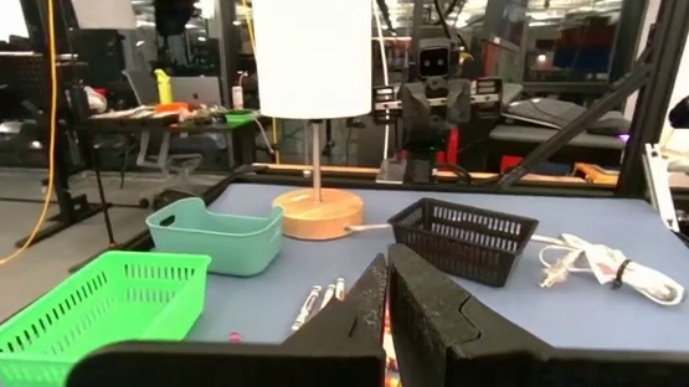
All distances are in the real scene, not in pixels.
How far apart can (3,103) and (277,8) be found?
2428 millimetres

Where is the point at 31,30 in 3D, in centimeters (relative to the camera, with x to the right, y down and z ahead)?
(-268.4, -140.0, 339.6)

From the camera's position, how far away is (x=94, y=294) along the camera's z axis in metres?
0.38

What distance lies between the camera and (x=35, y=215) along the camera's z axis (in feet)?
9.21

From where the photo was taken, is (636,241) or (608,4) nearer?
(636,241)

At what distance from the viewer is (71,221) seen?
8.845 feet

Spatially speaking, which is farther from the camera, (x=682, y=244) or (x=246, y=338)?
(x=682, y=244)

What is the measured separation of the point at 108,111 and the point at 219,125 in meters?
0.87

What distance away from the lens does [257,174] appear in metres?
0.84

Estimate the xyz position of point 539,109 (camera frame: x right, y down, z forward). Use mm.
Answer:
(560, -240, 1157)

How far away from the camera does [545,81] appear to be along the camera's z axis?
3365 millimetres

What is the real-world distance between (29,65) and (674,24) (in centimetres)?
255.8

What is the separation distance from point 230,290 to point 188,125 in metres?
1.89

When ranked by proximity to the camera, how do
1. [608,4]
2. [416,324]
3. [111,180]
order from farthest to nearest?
[111,180], [608,4], [416,324]

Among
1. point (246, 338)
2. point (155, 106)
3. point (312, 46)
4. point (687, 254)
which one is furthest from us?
point (155, 106)

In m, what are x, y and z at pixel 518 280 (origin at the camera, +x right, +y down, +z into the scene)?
(0.199, 0.100, 0.460)

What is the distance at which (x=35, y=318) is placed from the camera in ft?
1.02

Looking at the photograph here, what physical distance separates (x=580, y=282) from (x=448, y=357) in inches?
18.89

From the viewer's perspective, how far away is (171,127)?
2131 mm

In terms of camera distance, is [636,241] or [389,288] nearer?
[389,288]

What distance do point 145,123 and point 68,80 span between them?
456 mm

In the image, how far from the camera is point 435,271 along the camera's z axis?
0.288 ft

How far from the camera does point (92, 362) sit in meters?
0.03
